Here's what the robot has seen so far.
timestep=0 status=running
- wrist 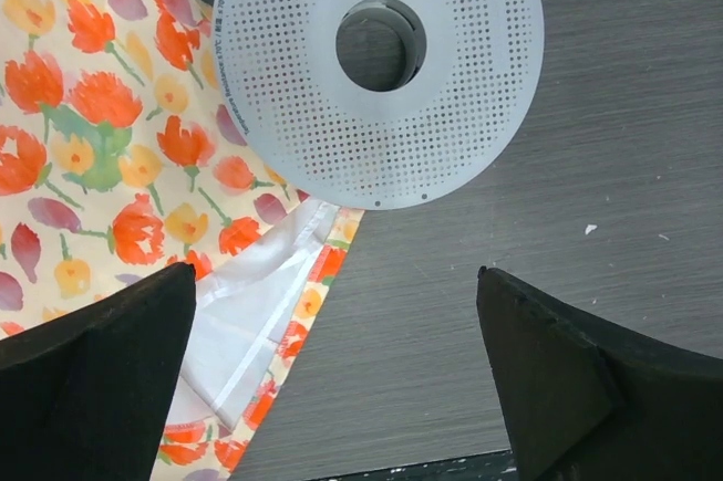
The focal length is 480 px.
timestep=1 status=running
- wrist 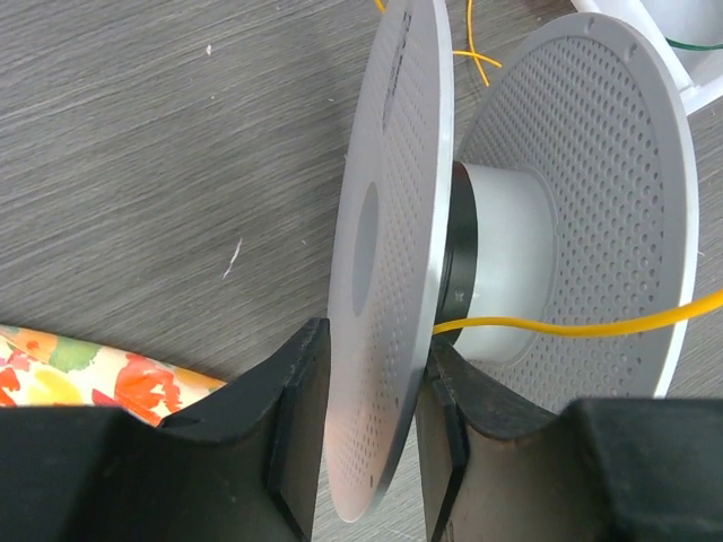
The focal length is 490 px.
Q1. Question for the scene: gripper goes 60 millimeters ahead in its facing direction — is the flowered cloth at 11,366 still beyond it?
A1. Nope.

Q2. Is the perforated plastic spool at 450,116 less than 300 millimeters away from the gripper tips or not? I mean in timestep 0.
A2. Yep.

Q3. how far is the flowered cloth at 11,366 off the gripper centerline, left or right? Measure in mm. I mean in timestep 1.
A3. left: 183

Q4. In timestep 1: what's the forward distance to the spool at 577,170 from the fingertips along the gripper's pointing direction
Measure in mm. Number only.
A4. 43

